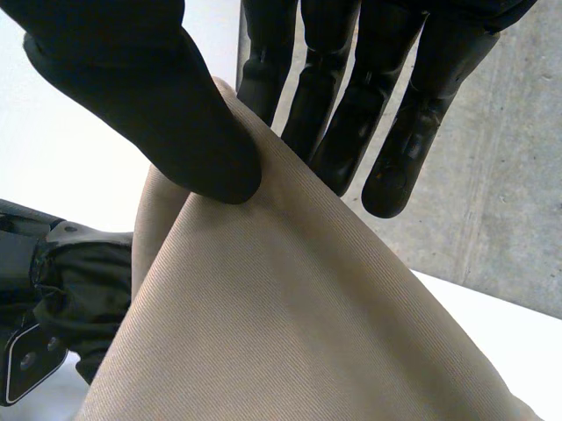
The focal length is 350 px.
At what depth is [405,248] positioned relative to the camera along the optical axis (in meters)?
0.61

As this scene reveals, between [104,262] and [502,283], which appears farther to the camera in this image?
[502,283]

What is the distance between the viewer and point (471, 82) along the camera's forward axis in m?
0.51

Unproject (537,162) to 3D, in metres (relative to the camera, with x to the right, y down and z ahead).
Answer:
(0.356, -0.062, 0.469)

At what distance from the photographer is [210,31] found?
2.502 ft

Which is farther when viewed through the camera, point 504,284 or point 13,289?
point 504,284

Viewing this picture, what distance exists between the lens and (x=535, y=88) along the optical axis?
0.46m

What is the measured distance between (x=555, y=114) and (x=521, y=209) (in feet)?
0.43

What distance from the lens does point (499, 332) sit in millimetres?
430

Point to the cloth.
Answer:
(281, 333)

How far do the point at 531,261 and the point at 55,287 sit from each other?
1.864 ft

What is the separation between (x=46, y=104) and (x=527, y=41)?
71.9 cm

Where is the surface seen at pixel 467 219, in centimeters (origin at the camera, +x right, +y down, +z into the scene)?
(29.6, 1.9, 53.8)

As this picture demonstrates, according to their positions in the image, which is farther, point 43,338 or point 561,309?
point 561,309

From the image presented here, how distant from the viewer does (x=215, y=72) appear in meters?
0.80

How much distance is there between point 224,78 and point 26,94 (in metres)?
0.41

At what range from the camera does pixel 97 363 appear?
173mm

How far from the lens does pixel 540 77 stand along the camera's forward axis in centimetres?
45.7
